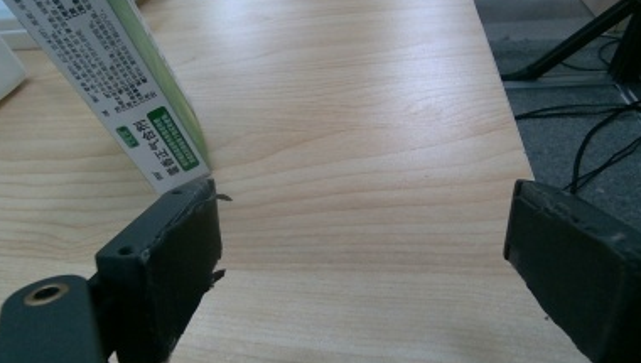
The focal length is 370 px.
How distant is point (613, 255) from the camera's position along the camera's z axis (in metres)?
0.059

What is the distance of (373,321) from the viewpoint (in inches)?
4.90

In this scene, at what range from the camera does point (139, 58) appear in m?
0.142

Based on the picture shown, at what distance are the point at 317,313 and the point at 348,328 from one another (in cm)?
1.2

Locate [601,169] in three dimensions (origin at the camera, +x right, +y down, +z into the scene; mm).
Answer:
(747, -31, 942)

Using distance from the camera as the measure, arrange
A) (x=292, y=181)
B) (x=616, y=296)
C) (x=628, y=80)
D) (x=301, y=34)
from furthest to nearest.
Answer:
1. (x=628, y=80)
2. (x=301, y=34)
3. (x=292, y=181)
4. (x=616, y=296)

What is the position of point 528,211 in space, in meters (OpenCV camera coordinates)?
(0.047, 0.007, 0.081)

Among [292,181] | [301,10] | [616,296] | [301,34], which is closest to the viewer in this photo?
[616,296]

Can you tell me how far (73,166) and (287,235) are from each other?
14.4 centimetres

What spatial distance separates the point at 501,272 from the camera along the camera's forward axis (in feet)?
0.422

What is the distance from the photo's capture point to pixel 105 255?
2.49 inches

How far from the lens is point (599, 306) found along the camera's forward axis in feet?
0.203

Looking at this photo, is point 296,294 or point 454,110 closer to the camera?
point 296,294

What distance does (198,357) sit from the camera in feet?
0.415

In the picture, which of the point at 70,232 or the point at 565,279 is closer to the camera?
the point at 565,279

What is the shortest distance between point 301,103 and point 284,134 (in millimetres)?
29

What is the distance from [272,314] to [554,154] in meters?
1.116

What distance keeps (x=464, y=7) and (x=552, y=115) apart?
3.443 feet

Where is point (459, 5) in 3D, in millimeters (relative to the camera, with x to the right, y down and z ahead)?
(109, -137, 281)

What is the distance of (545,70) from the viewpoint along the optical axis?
1.231 metres

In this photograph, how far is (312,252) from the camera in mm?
148

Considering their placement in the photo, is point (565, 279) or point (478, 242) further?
point (478, 242)

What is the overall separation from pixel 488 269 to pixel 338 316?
0.057m
